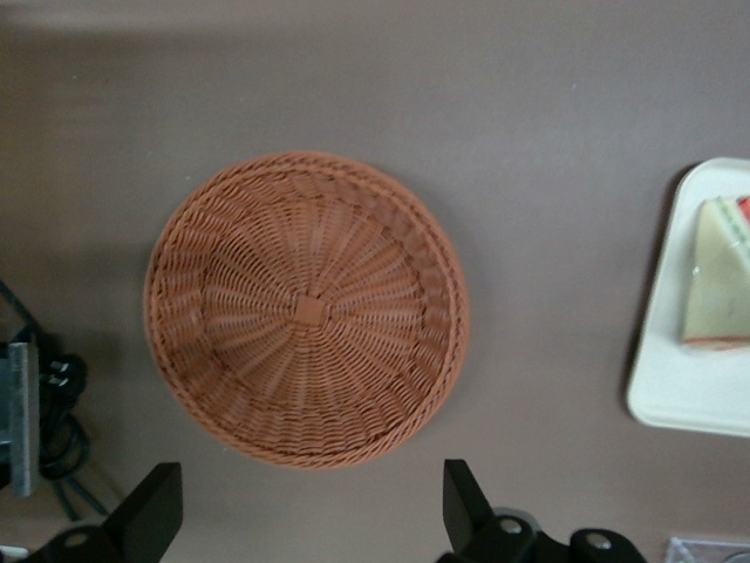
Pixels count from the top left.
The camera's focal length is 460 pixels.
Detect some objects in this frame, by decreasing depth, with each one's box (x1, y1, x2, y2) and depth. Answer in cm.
1. white tray: [627, 158, 750, 436]; 46.0 cm
2. brown wicker basket: [144, 152, 469, 467]; 45.1 cm
3. cake slice: [683, 197, 750, 350]; 42.3 cm

